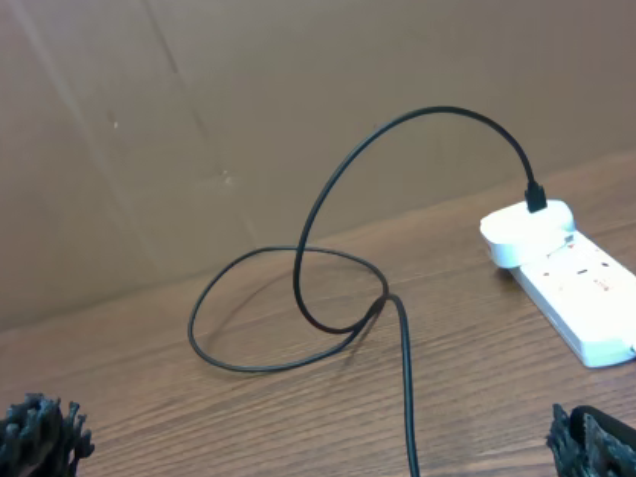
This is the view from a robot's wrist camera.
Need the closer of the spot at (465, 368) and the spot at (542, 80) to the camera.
spot at (465, 368)
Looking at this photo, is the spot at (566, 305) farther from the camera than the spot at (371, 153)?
No.
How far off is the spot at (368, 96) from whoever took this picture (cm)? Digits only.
56.7
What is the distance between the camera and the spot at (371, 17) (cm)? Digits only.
53.1
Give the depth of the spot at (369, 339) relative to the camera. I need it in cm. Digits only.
42.0
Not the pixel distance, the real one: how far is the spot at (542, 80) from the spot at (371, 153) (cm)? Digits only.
20.5
